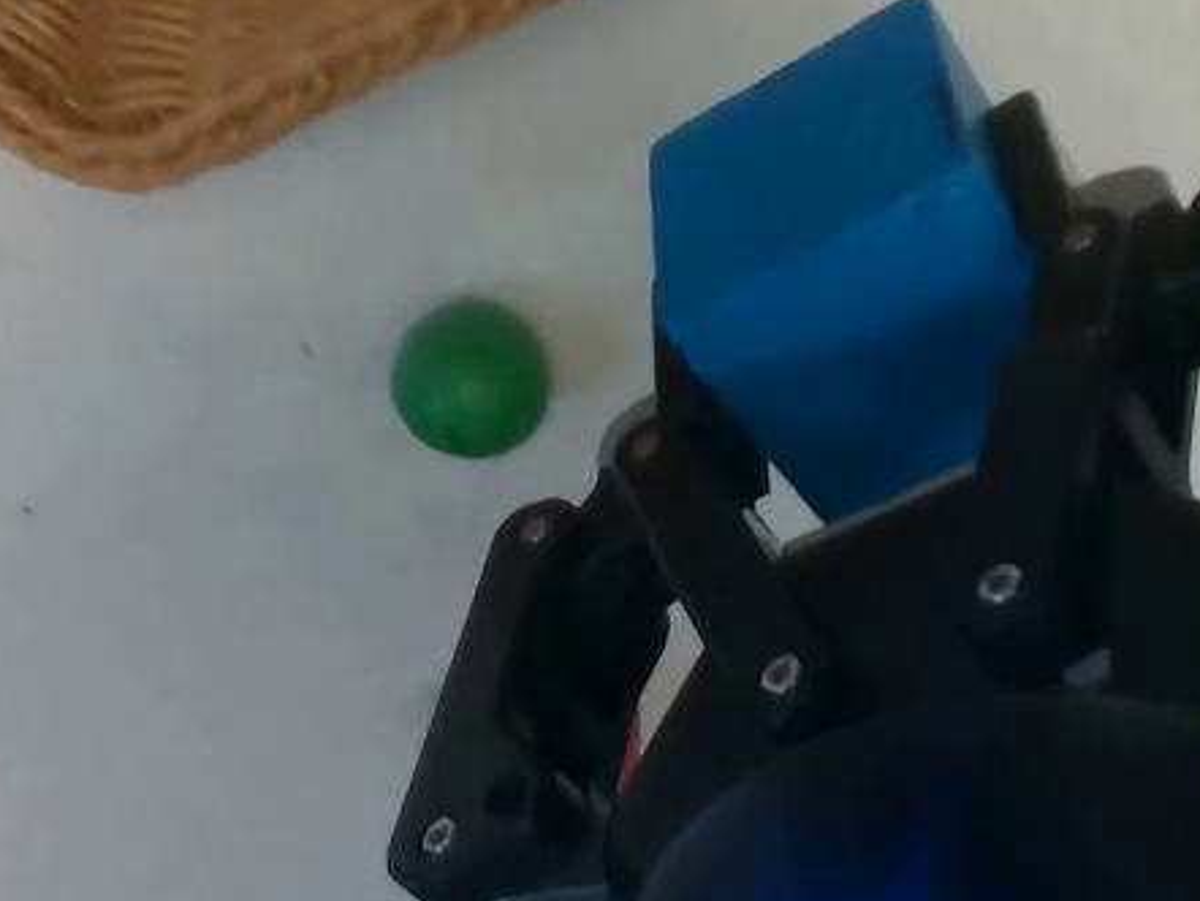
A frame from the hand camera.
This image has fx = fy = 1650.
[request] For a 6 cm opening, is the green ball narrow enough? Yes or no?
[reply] Yes
